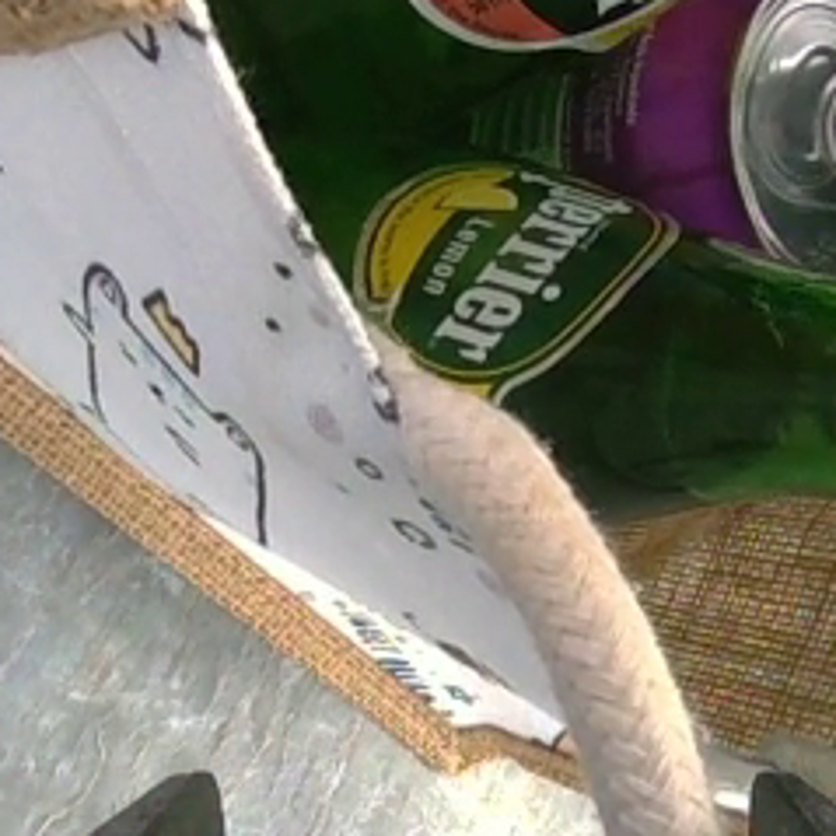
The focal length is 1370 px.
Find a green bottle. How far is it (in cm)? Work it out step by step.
Location: (683, 372)
Edges: (642, 516), (701, 239)
Size in the image = √((701 - 642)² + (516 - 239)²) = 283 px
True size ≈ 3.5 cm
Distance from the camera = focal length × true size / size in the image = 1370 × 3.5 / 283 = 16.9 cm
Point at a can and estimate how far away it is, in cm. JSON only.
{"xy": [795, 110], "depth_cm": 20.2}
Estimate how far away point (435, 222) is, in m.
0.181
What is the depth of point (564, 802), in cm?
37.1
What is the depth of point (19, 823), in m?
0.274
